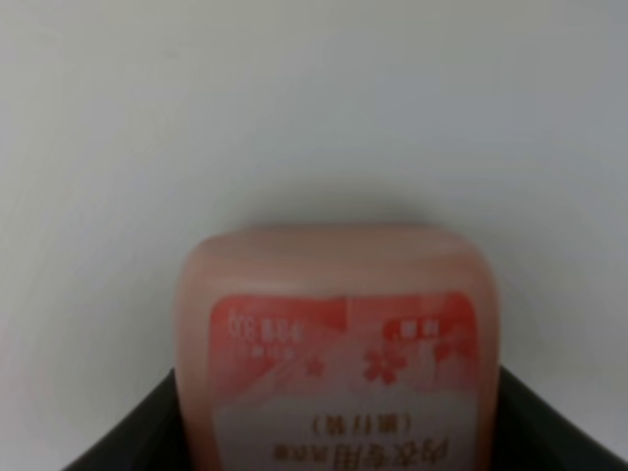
farther-by the spot at pixel 537,100 vs the tube at 339,335: 2.8 cm
camera depth of the spot at pixel 477,237: 12.0 cm
camera depth of the spot at pixel 421,317: 8.9 cm
